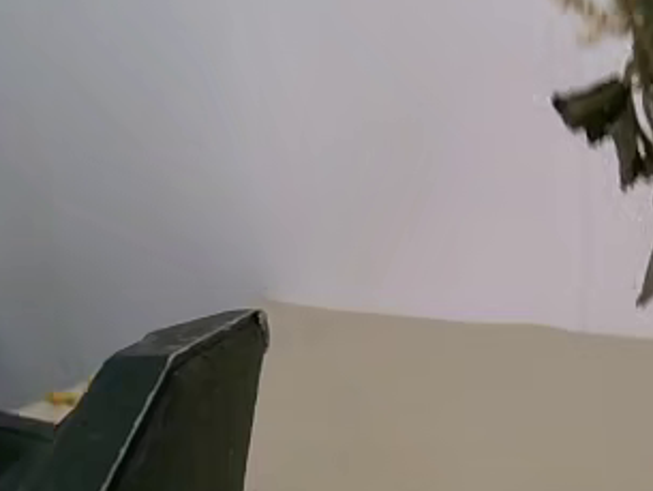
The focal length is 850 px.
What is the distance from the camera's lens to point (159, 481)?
0.071m

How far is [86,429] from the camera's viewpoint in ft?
0.229

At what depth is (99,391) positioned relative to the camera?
0.245 ft

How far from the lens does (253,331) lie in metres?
0.104

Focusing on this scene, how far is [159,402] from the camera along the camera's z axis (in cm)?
7.3

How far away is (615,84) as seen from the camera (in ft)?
0.377

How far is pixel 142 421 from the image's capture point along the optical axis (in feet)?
0.232

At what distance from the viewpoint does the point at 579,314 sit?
2.367 ft

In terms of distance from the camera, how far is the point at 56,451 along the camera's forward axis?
0.068 meters
